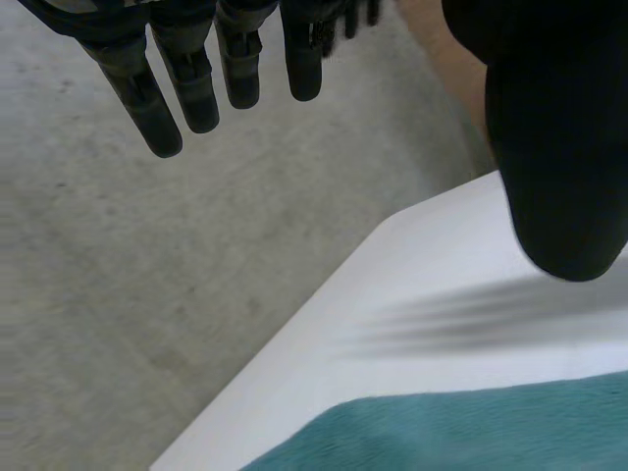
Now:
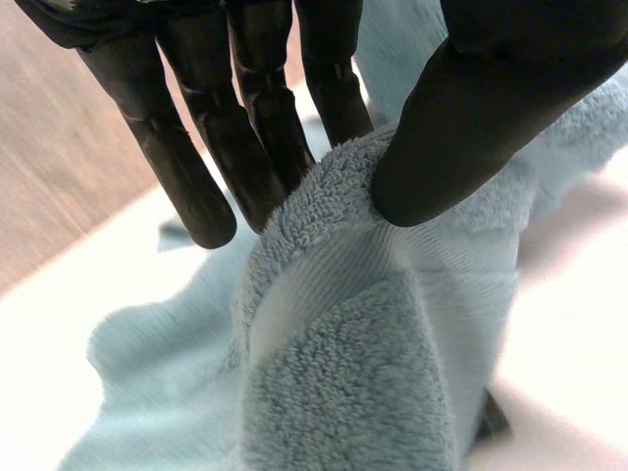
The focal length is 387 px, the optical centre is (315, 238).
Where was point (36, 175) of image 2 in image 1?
[142, 354]
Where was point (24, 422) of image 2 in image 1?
out of view
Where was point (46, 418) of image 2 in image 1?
out of view
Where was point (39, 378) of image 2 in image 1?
out of view
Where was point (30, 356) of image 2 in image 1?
out of view
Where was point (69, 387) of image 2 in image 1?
out of view
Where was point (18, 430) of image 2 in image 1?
out of view
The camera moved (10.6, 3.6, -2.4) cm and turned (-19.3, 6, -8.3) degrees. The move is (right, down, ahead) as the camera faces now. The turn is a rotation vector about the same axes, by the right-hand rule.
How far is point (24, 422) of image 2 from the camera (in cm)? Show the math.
Same point in image 1: out of view, so can't triangulate
Depth ~ 28.7 cm
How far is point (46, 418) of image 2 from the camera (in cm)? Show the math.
Same point in image 1: out of view, so can't triangulate
Depth ~ 27.7 cm
